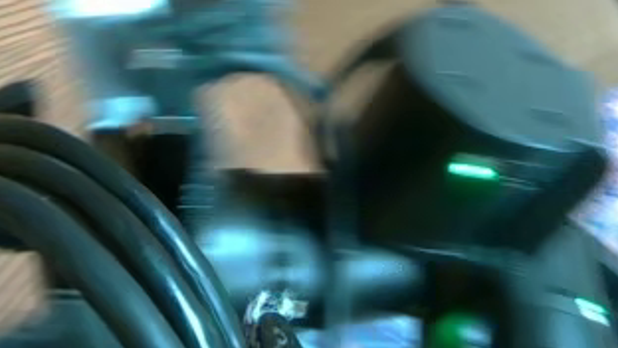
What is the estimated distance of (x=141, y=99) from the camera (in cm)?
15.4

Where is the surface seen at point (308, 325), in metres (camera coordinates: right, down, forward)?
(-0.001, 0.049, 0.216)

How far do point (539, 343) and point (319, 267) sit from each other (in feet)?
0.251

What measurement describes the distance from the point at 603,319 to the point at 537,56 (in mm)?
103

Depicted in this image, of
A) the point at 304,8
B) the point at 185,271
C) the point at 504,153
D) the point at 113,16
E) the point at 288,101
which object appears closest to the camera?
the point at 185,271

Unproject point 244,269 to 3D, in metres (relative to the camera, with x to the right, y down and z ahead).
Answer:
(-0.020, 0.029, 0.197)

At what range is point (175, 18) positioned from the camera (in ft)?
0.479

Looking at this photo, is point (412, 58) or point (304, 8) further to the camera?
point (304, 8)

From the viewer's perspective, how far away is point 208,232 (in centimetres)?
19.4

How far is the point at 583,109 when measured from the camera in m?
0.188

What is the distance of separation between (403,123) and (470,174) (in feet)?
0.074

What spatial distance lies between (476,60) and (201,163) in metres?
0.083

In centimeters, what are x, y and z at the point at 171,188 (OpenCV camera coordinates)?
(-3.8, 0.4, 17.4)

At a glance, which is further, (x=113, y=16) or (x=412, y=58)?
(x=412, y=58)

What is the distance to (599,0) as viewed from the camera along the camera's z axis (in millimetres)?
740

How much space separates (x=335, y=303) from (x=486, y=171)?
0.220 feet

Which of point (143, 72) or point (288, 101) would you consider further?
point (288, 101)

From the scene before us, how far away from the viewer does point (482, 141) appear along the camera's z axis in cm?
17.1

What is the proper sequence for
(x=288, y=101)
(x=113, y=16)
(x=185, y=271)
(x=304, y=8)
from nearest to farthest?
(x=185, y=271) → (x=113, y=16) → (x=304, y=8) → (x=288, y=101)

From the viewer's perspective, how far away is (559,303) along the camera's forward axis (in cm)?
23.3

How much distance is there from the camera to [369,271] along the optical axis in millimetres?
218

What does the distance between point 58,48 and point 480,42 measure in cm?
49.7

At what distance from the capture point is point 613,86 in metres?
0.786
